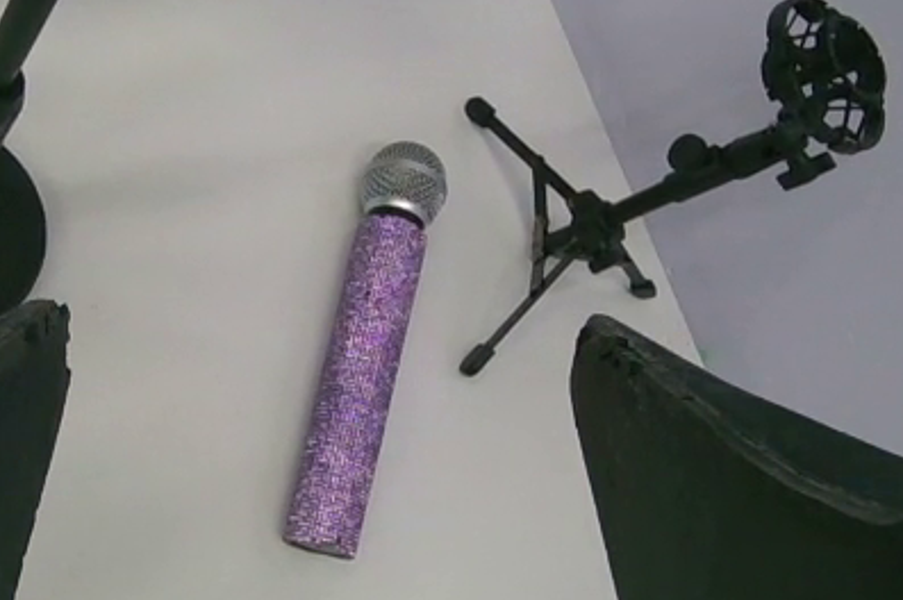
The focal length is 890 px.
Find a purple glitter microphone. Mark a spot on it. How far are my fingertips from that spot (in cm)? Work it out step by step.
Where the fingertips would meet: at (314, 329), depth ≈ 14.9 cm
Purple glitter microphone: at (406, 189), depth ≈ 50.6 cm
Ahead = object depth − fingertip depth = 50.6 − 14.9 = 35.7 cm
Right of the fingertips ≈ 4.5 cm
Down from the fingertips ≈ -3.6 cm
Total distance = √(ahead² + right² + down²) = √(35.7² + 4.5² + (-3.6)²) = 36.2 cm
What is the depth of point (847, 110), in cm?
49.2
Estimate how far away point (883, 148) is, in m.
0.565
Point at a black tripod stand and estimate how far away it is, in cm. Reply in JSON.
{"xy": [824, 76], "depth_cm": 49.3}
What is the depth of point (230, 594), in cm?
41.5
